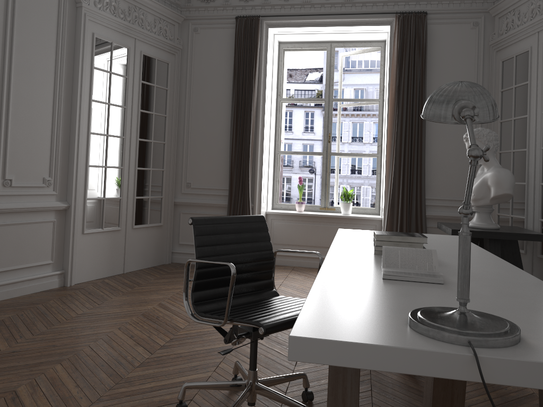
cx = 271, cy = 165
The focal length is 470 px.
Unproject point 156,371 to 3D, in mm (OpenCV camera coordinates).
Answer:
(-650, 1169, 2655)

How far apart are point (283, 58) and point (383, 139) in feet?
6.02

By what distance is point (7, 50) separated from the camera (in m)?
3.97

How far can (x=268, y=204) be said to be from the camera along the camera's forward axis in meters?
6.17

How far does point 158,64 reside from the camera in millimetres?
5647

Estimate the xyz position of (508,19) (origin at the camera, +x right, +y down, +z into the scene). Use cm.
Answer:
(251, -154, 496)

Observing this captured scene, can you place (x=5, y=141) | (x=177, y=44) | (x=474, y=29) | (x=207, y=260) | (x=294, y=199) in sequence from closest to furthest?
(x=207, y=260)
(x=5, y=141)
(x=474, y=29)
(x=177, y=44)
(x=294, y=199)

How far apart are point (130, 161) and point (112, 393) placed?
320 centimetres

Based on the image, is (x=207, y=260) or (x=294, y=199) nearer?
(x=207, y=260)

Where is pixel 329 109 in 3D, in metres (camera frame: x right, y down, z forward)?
(0.79, -0.75, 6.35)

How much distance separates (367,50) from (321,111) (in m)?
2.78

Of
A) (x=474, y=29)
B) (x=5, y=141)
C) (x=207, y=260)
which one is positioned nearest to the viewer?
(x=207, y=260)

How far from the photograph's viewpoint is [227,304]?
1919 mm

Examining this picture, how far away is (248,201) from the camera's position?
18.9 feet

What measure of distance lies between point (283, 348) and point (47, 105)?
306 centimetres

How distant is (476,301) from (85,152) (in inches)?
161

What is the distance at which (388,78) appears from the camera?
5573 millimetres

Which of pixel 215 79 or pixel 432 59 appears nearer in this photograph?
pixel 432 59

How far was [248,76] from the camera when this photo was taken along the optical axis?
19.0 feet

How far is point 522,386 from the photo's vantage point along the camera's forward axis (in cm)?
102

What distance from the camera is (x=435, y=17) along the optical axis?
5489 mm

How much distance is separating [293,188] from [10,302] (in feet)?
19.7

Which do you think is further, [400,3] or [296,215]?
[296,215]
